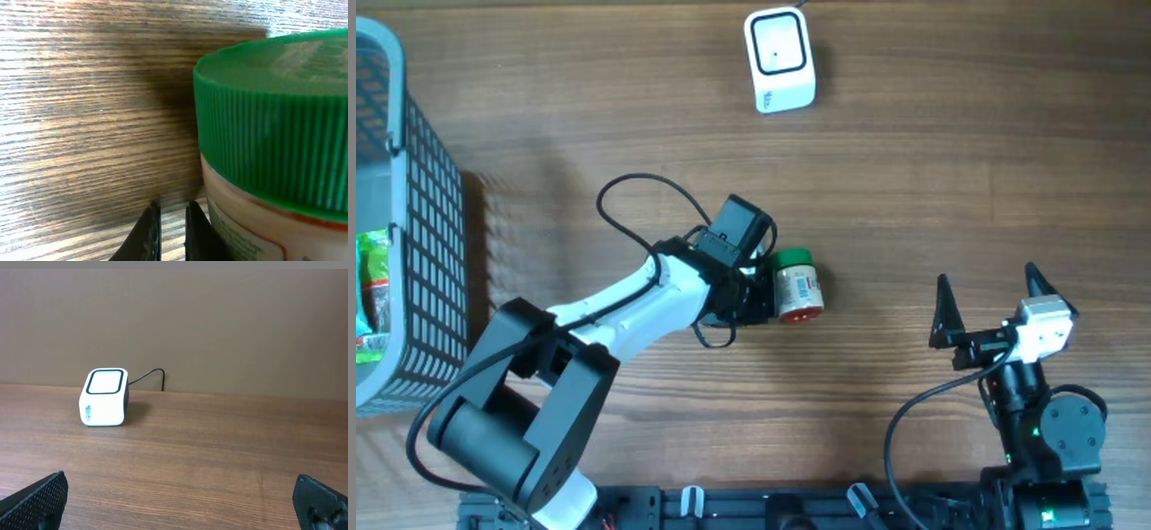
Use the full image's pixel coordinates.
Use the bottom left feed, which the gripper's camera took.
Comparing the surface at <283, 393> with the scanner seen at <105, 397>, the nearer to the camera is the scanner seen at <105, 397>.
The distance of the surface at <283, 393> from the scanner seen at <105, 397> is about 44.0 centimeters.
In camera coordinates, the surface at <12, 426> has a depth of 49.6 centimeters.
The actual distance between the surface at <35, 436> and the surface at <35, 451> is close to 5.3 centimeters.
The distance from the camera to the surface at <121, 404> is 47.3 centimeters.
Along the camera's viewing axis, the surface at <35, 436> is 46.0 centimeters out.
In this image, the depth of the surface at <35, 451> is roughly 41.8 centimeters.
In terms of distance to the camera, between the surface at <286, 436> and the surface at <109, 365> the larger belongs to the surface at <109, 365>.
